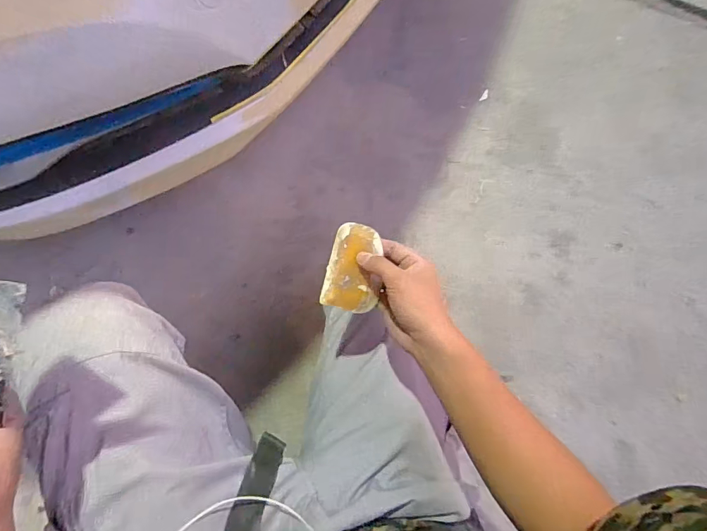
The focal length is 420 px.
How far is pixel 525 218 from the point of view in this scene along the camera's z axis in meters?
0.856

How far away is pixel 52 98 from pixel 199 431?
1.312 feet

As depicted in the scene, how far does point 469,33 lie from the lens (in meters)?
0.928

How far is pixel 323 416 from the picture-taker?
54.1 cm

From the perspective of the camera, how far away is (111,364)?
40.5 cm

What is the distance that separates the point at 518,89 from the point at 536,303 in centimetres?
45.7

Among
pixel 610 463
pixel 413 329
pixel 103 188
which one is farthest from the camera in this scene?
pixel 610 463

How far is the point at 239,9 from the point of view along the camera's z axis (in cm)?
47.0

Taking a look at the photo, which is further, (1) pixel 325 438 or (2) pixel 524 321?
(2) pixel 524 321

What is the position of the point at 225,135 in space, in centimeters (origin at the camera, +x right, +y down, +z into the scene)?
(-20.3, -20.7, 66.3)

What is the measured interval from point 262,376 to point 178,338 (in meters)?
0.324

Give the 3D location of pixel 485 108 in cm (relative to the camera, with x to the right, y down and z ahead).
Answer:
(28.2, -33.6, 89.3)

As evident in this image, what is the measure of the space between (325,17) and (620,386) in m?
0.841

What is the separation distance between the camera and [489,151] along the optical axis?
85.8 cm

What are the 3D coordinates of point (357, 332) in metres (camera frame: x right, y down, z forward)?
(0.005, 0.093, 0.574)

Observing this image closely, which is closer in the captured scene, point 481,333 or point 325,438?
point 325,438

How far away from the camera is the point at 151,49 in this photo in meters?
0.448

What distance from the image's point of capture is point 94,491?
1.204ft

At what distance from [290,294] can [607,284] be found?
0.610 m

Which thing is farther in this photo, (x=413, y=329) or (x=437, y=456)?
(x=437, y=456)

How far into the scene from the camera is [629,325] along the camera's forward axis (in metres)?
0.769

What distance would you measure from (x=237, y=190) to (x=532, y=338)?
65.3cm

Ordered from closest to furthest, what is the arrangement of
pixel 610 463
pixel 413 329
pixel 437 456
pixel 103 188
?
pixel 413 329
pixel 437 456
pixel 103 188
pixel 610 463
